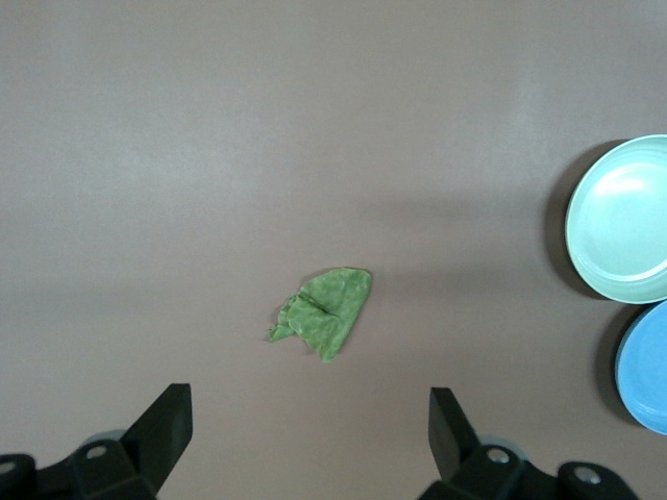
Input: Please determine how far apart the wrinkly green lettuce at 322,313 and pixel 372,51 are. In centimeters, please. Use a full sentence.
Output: The Euclidean distance from the wrinkly green lettuce at 322,313 to pixel 372,51 measures 30.5 cm.
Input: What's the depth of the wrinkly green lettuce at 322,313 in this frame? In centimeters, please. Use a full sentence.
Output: The image puts the wrinkly green lettuce at 322,313 at a depth of 48.5 cm.
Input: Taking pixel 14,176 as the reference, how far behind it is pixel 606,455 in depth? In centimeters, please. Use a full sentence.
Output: The depth offset of pixel 606,455 relative to pixel 14,176 is 8.9 cm.
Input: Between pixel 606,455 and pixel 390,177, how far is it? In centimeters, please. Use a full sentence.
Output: Taking depth into account, pixel 390,177 and pixel 606,455 are 48.2 cm apart.
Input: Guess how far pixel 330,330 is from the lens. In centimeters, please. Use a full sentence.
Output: Looking through the camera, pixel 330,330 is about 48.2 cm away.
